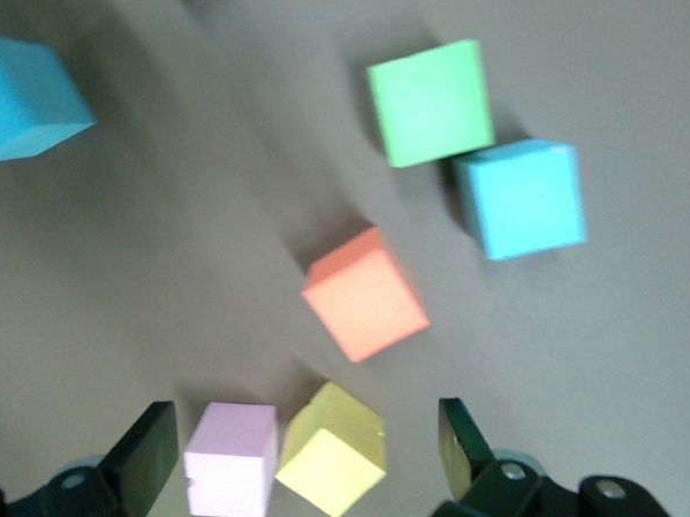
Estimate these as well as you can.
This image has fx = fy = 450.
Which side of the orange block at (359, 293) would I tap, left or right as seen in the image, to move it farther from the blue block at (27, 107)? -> left
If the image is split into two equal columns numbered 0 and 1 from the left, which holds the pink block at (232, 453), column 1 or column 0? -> column 0
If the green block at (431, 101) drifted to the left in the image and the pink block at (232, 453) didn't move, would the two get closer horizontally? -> yes
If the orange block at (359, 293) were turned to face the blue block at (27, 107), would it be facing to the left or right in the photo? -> left
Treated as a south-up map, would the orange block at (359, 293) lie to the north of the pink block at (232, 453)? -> no
